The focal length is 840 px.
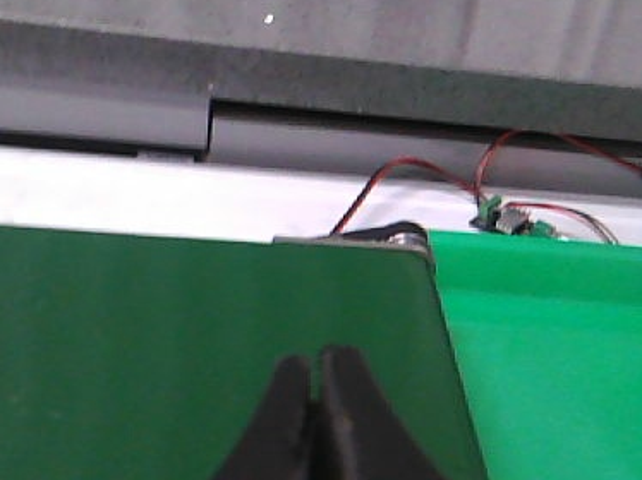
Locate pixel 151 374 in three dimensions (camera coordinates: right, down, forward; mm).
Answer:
(-64, 50, 322)

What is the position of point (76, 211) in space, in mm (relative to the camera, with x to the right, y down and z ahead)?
(-148, -17, 511)

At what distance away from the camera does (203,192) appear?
1.791ft

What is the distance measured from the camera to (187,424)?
1.001ft

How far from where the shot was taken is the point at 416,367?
0.342m

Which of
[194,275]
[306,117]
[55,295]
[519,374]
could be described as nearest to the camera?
[55,295]

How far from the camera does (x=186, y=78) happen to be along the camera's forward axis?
534 millimetres

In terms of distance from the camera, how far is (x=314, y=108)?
1.806ft

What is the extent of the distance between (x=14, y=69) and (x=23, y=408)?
29.2 centimetres

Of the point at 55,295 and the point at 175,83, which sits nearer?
the point at 55,295

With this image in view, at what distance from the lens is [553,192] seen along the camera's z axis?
0.606 meters

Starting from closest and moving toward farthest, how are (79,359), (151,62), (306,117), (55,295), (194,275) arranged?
(79,359), (55,295), (194,275), (151,62), (306,117)

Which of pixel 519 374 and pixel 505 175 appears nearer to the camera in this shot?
pixel 519 374

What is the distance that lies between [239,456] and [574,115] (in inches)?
20.31

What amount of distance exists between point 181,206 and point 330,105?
0.117 metres

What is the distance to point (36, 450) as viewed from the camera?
0.288 meters

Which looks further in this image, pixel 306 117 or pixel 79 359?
pixel 306 117

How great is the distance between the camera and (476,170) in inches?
23.31

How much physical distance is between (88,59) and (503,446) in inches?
13.14

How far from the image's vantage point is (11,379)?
31.0 centimetres

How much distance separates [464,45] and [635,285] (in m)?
0.195

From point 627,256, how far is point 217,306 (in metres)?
0.259

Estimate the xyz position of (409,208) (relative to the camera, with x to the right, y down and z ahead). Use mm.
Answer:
(59, -21, 562)
